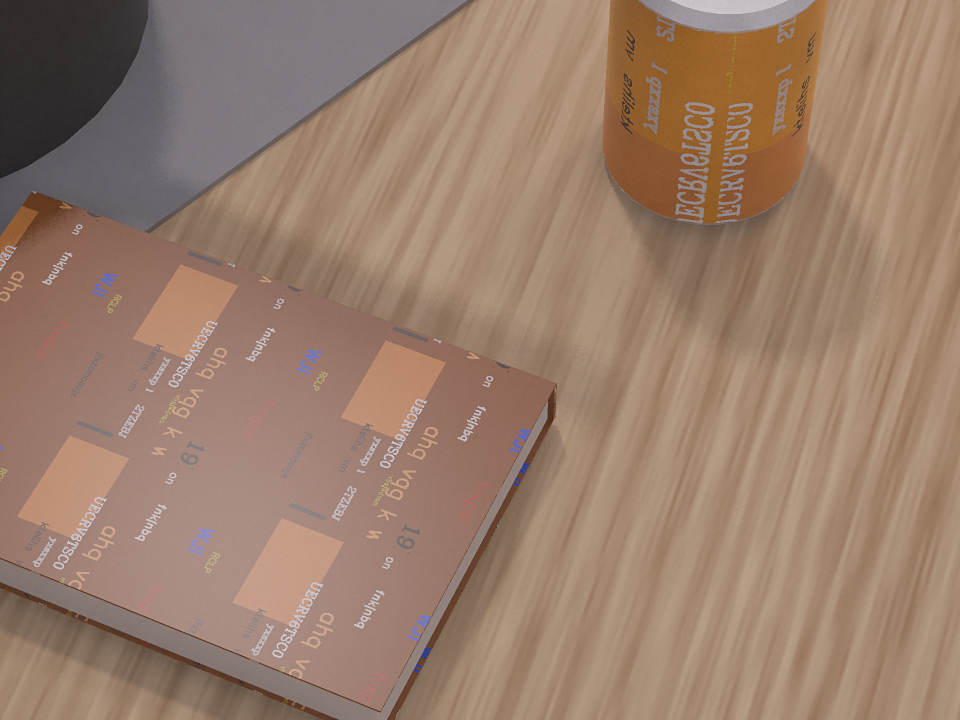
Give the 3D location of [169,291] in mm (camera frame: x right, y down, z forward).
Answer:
(-106, -23, 981)

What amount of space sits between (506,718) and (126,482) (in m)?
0.15

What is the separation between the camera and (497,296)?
101.0cm

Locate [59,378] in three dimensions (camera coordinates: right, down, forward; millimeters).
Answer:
(-141, 6, 960)

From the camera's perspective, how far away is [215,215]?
1031mm

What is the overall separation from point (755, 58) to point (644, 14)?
0.04 meters

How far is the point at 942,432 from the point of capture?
3.206ft

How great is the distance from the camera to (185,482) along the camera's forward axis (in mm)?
936

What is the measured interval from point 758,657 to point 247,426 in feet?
0.60

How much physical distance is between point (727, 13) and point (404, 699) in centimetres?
24.7

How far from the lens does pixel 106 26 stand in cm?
103.2

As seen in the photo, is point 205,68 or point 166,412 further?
point 205,68

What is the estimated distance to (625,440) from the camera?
97.5 centimetres

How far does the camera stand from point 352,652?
89.9cm

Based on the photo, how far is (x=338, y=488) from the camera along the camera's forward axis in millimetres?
934

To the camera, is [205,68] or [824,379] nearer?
[824,379]
